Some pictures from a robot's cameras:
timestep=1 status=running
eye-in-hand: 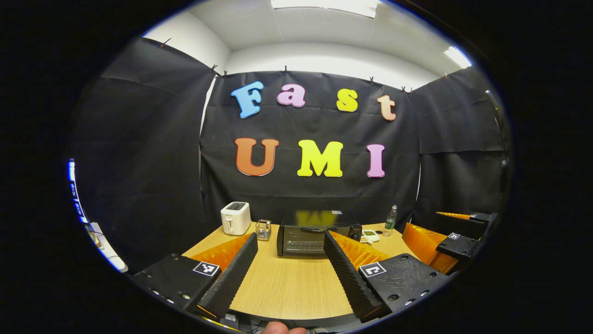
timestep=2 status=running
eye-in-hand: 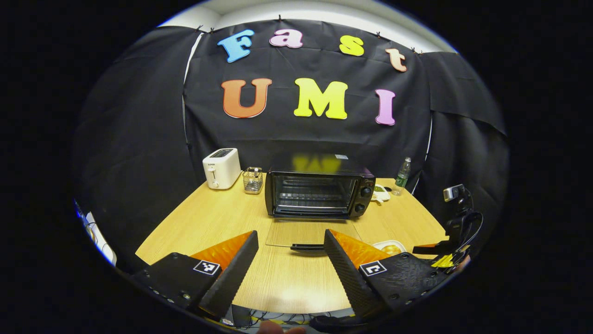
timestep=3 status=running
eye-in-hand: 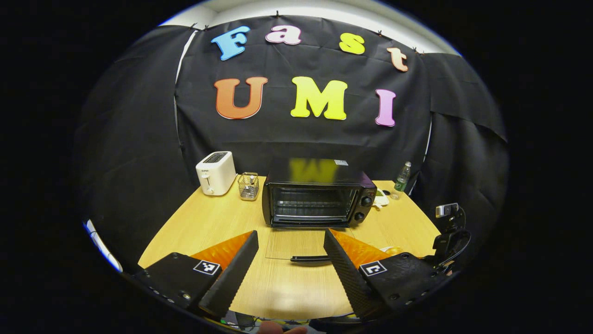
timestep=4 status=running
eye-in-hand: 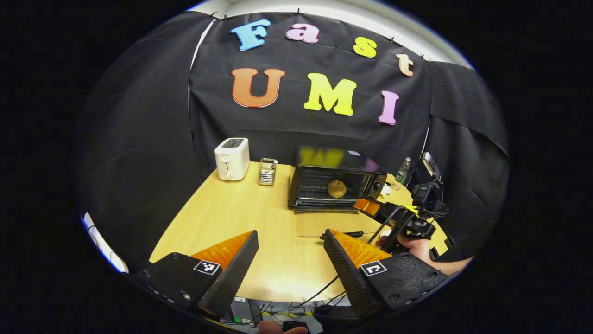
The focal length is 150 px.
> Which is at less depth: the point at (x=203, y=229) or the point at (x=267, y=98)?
The point at (x=203, y=229).
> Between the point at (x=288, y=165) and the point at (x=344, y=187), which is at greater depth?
The point at (x=288, y=165).
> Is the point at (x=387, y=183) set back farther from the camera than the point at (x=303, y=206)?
Yes.
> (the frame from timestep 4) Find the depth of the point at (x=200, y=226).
13.5 inches.
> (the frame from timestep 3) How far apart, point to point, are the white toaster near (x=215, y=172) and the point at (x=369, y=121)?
34.2 inches.
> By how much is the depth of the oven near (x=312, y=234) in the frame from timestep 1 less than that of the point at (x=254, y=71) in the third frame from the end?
6.6 inches.
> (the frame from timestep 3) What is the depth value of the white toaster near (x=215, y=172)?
20.1 inches.
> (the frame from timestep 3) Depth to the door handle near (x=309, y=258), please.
11.7 inches.
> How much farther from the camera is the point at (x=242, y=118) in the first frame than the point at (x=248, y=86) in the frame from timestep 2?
10.5 inches.
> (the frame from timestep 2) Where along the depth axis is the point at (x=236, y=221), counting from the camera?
16.5 inches.
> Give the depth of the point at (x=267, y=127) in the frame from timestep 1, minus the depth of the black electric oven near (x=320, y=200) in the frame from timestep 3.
19.0 inches.
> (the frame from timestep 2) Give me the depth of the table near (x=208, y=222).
15.4 inches.
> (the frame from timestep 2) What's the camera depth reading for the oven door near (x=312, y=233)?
15.4 inches.
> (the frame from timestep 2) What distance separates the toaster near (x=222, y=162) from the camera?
21.3 inches.
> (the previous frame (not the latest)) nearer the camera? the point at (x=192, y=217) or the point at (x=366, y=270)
The point at (x=366, y=270).
